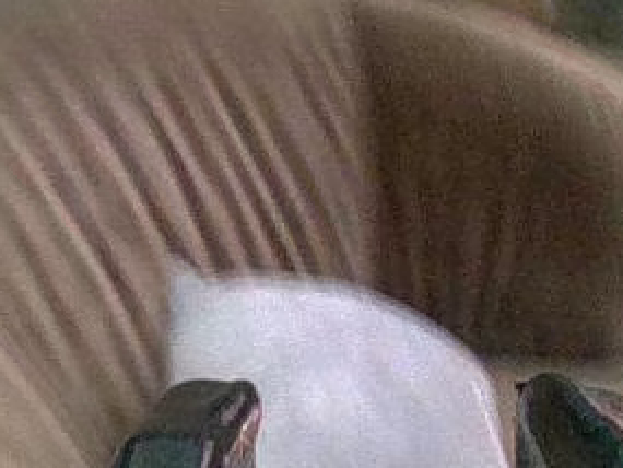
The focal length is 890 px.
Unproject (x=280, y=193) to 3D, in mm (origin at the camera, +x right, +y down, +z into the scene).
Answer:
(-24, -31, 730)

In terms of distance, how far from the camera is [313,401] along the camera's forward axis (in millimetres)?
499

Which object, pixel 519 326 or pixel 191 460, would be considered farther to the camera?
pixel 519 326

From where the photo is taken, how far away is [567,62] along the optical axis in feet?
2.717

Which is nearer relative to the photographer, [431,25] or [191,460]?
[191,460]

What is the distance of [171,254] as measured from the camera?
2.115ft

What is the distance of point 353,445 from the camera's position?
46.8 cm

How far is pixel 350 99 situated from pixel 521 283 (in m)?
0.231

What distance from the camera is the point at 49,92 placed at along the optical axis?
612 mm

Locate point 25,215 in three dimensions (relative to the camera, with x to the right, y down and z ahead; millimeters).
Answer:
(-179, -10, 560)

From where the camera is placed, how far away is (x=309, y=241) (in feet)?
2.446

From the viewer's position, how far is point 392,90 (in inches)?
31.70

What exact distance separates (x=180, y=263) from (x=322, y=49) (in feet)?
0.824

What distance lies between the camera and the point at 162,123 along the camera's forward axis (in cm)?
66.8

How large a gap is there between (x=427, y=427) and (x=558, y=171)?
0.375 m

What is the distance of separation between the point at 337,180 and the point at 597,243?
0.246m

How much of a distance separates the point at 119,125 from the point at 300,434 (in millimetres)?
281

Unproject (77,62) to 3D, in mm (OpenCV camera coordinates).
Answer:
(-164, -119, 641)

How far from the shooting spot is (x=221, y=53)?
2.385 ft

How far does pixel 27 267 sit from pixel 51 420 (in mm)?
97
